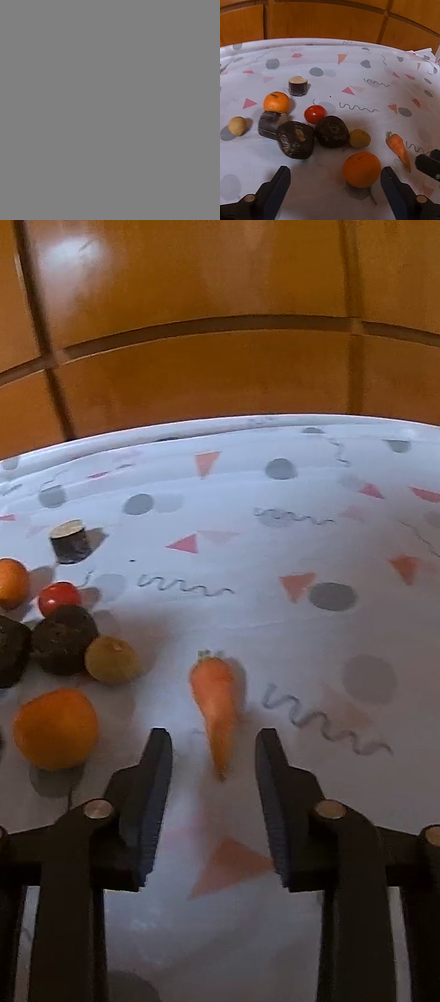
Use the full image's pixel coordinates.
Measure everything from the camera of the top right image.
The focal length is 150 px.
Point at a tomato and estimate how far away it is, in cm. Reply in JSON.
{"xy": [315, 114], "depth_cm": 20.3}
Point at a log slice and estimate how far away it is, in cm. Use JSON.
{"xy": [298, 85], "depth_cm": 23.9}
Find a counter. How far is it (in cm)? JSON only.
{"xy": [385, 94], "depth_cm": 30.6}
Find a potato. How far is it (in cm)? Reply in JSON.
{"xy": [237, 125], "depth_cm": 16.4}
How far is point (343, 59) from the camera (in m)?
0.340
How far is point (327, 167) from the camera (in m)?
0.172
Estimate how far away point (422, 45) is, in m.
0.527
